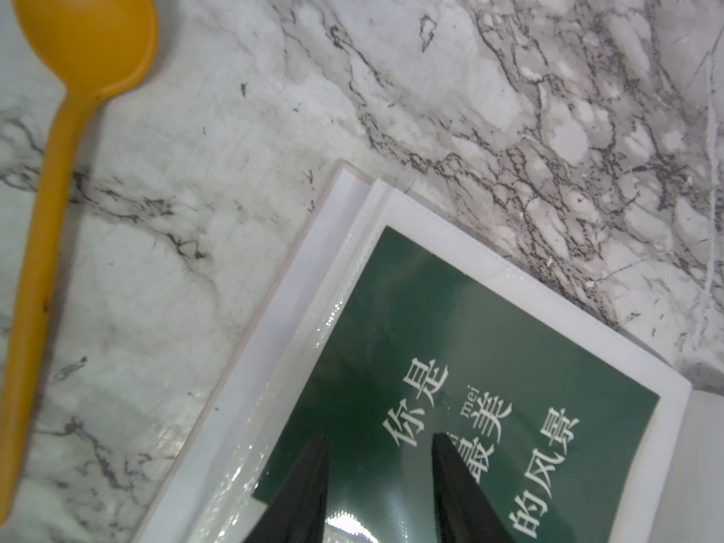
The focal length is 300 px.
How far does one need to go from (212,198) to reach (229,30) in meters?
0.061

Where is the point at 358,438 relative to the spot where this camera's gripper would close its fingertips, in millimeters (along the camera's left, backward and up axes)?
(5, -13, -3)

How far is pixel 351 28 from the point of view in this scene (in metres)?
0.127

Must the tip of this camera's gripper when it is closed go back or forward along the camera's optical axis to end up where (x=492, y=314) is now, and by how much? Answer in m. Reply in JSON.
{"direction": "forward", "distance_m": 0.024}

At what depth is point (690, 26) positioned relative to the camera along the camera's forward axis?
16.0 centimetres

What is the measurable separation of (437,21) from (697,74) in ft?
0.498

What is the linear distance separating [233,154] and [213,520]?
0.393 feet

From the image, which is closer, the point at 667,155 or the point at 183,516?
the point at 183,516

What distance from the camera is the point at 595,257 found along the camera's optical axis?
140 millimetres

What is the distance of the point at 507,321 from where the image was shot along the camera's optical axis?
11.9cm

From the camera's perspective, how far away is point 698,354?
147 millimetres

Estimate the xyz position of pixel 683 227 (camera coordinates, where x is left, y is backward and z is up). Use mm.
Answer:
(-167, -151, 22)

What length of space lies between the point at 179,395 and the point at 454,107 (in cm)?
15.2

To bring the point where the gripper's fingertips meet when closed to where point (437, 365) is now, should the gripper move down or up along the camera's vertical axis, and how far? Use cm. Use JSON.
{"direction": "up", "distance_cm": 1.9}

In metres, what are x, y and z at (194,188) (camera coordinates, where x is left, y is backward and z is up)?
(0.060, -0.112, 0.028)

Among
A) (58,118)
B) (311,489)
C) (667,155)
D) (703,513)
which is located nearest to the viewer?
(311,489)

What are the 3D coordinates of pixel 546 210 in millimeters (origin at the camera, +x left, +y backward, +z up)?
(-86, -137, 26)

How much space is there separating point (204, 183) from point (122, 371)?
0.066 m

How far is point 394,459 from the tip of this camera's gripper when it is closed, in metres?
0.020

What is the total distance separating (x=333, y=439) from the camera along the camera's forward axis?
106mm

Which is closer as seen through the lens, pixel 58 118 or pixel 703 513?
pixel 58 118

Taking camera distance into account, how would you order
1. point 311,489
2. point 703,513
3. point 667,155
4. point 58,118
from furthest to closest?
point 667,155 > point 703,513 > point 58,118 > point 311,489

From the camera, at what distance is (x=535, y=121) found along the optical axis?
13.9 centimetres

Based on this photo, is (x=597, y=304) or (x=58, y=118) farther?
(x=597, y=304)

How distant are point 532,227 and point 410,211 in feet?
0.211

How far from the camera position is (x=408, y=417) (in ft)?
0.363

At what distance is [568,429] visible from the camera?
121 mm
